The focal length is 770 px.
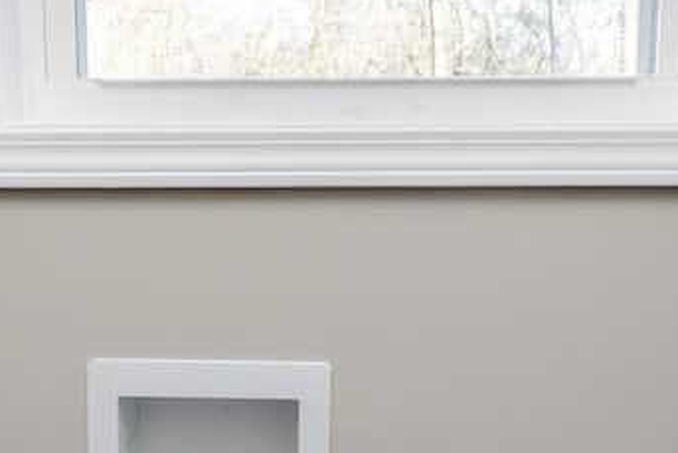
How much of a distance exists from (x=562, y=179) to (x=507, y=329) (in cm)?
15

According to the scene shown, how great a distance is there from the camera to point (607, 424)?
765mm

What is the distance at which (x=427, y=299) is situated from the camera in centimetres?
75

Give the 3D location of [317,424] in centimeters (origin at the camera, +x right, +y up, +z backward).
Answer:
(-2, -19, -74)

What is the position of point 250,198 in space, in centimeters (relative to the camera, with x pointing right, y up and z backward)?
(-9, 3, -74)

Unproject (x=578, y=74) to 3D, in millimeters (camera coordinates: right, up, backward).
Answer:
(249, 158, -841)

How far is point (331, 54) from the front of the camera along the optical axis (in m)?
0.82

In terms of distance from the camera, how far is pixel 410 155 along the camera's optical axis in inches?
28.7

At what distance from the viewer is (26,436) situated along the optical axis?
738 millimetres

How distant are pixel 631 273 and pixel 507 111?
204mm

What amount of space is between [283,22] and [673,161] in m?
0.40

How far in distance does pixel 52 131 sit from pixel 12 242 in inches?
4.6

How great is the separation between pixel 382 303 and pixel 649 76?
370mm

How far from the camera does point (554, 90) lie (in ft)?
2.71

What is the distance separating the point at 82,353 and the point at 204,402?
0.14 meters

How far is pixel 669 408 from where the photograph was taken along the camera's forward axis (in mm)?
767

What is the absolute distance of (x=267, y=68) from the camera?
2.68 ft

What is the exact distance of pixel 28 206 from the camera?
28.6 inches
